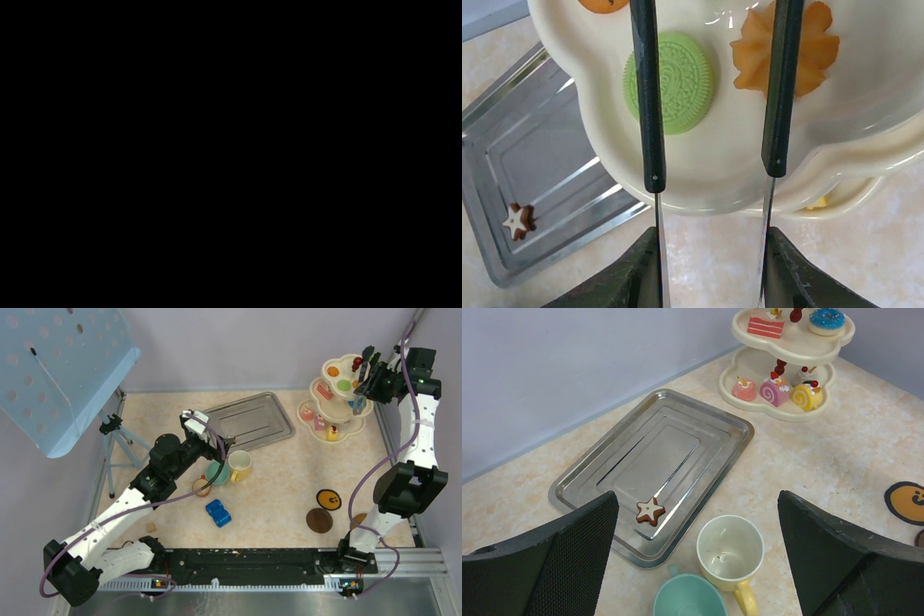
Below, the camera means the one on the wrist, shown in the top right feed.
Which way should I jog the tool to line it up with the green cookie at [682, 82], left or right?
Left.
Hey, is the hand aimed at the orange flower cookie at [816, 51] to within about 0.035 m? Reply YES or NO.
NO.
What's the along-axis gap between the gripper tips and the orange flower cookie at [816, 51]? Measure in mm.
About 57 mm.
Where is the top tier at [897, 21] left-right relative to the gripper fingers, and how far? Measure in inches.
2.5 in right.
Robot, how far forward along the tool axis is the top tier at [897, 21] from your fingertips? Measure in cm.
About 5.6 cm.
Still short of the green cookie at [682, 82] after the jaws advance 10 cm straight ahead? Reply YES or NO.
NO.
